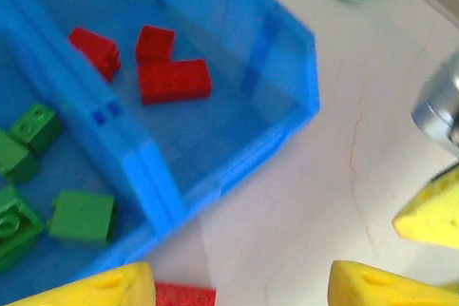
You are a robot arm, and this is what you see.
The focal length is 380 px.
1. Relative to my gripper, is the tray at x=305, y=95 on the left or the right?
Right, judging by the image.
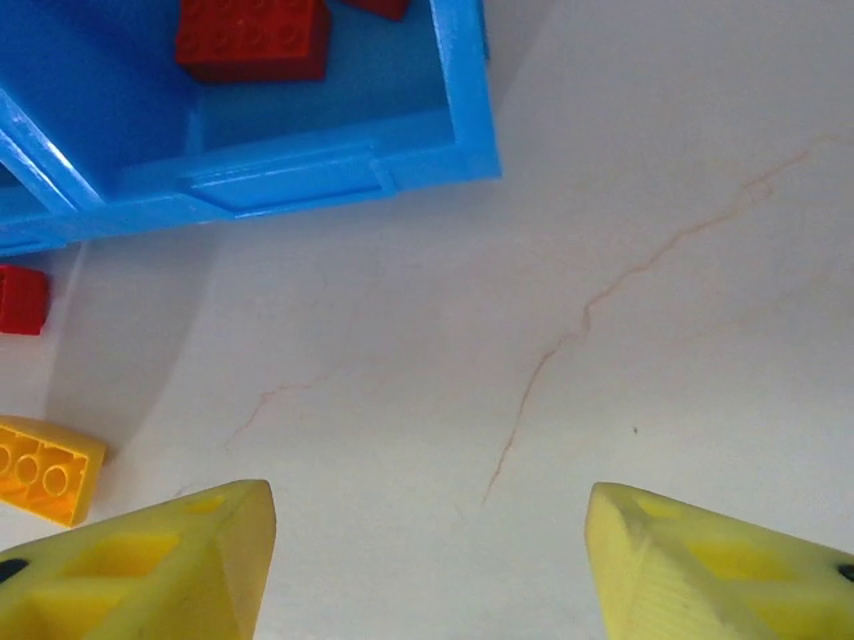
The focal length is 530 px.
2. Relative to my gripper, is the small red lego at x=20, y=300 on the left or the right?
Left, judging by the image.
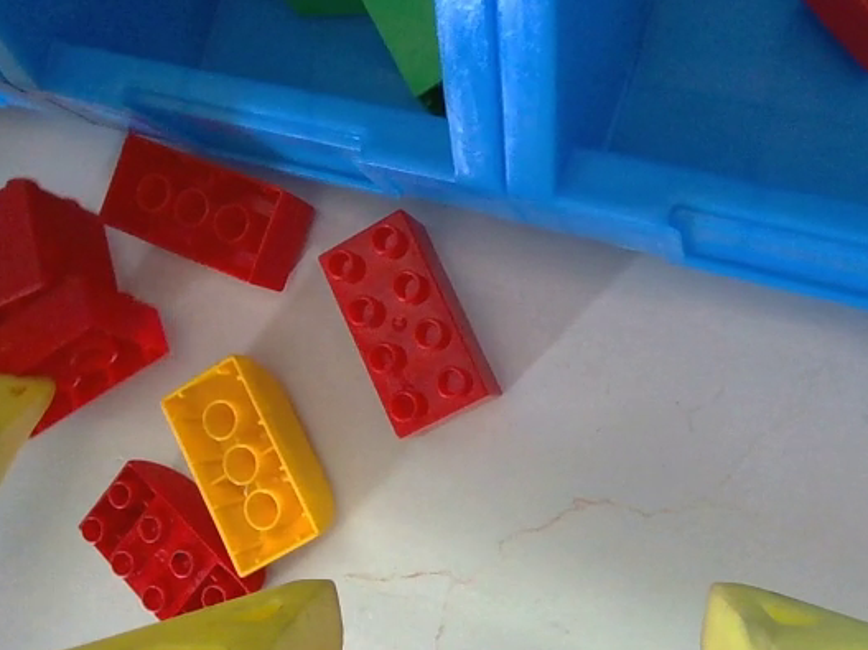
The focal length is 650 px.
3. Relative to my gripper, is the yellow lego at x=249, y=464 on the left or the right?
Left, judging by the image.
